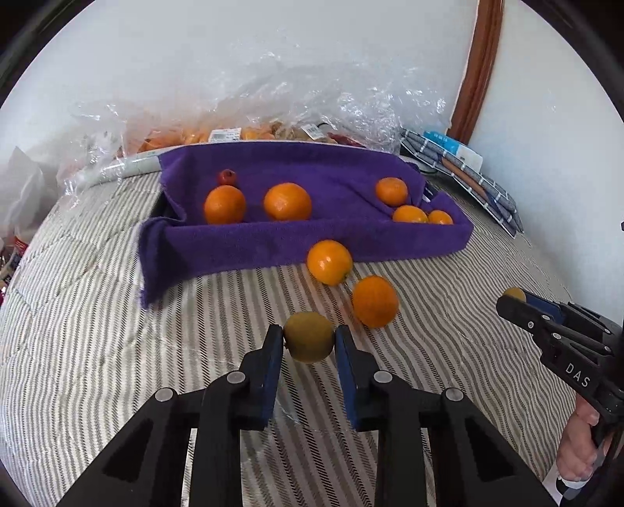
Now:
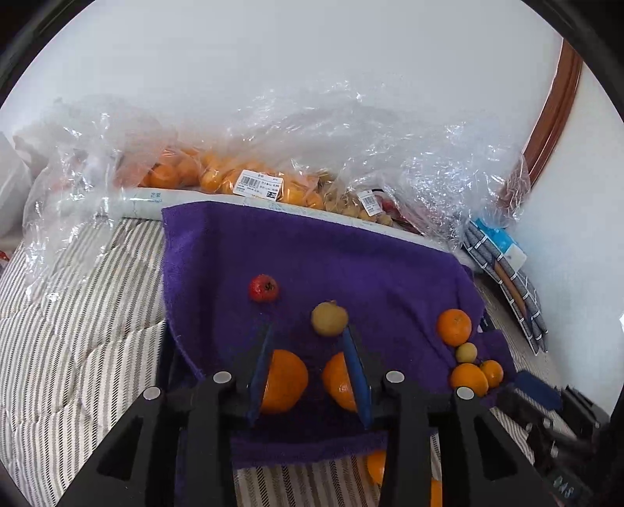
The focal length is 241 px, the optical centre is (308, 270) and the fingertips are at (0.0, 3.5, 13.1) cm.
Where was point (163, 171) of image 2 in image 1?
[154, 142]
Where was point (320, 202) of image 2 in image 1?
[272, 137]
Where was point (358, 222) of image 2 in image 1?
[300, 141]
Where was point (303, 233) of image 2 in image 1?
[256, 151]
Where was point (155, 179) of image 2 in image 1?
[150, 147]
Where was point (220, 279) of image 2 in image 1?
[198, 183]
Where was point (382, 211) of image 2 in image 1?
[326, 137]
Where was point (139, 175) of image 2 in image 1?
[137, 147]
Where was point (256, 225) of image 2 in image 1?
[221, 152]
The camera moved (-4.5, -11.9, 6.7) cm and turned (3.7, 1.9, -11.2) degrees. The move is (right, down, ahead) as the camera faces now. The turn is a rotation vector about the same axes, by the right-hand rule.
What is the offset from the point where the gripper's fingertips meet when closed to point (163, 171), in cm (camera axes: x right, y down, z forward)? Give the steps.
Same point in image 1: (154, 142)
Lens distortion: too large to triangulate
Depth by eye ≈ 23.6 cm
Right of the camera ≈ -17.6 cm
Down from the camera ≈ -12.1 cm
Offset = (right, down, depth) - fingertips = (-17.6, -12.1, 23.6) - (0.0, 3.5, 13.1) = (-17.6, -15.6, 10.5) cm
Between the fingers? no
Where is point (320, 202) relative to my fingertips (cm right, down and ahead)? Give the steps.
Same point in image 1: (272, 137)
Lens distortion: too large to triangulate
Depth by eye ≈ 30.1 cm
Right of the camera ≈ 1.6 cm
Down from the camera ≈ -8.7 cm
Offset = (right, down, depth) - fingertips = (1.6, -8.7, 30.1) - (0.0, 3.5, 13.1) = (1.6, -12.2, 17.0) cm
Between the fingers? no
